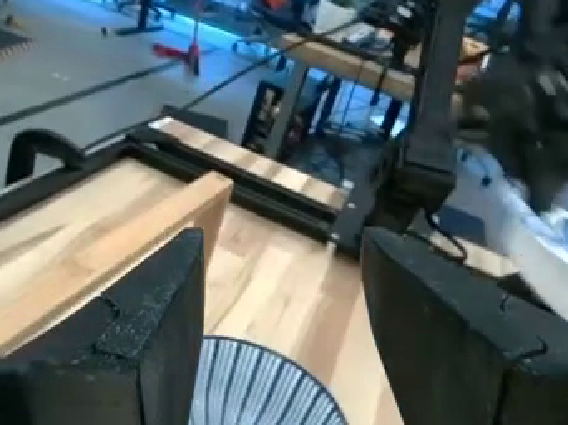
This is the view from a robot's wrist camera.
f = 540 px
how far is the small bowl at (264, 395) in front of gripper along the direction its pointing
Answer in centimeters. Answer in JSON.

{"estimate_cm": 15.9}

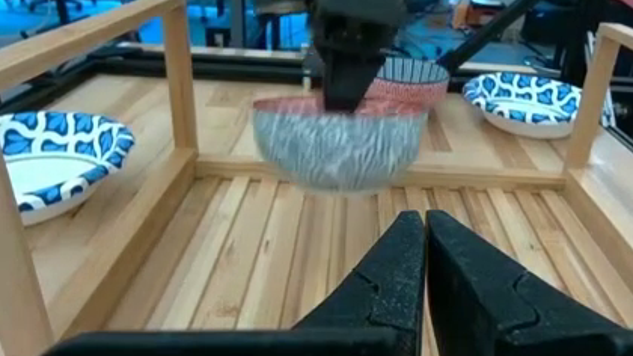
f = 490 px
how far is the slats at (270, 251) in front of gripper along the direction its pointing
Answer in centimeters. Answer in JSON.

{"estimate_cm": 22.8}

